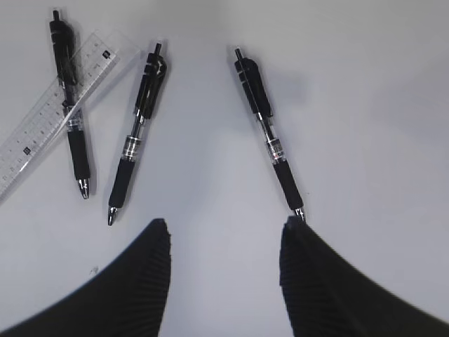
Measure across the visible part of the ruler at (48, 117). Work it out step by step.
True size ≈ 2.9 cm
Edge pixels: (34, 106), (61, 128)
Apparent size = √((61 − 34)² + (128 − 106)²) = 35 px
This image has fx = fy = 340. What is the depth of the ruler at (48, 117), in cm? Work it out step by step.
Depth = focal length × true size / apparent size = 340 × 2.9 / 35 = 28.2 cm
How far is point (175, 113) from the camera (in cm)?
27.5
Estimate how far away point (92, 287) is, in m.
0.08
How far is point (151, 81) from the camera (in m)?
0.26
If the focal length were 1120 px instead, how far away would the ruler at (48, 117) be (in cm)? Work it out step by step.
Depth = focal length × true size / apparent size = 1120 × 2.9 / 35 = 92.8 cm
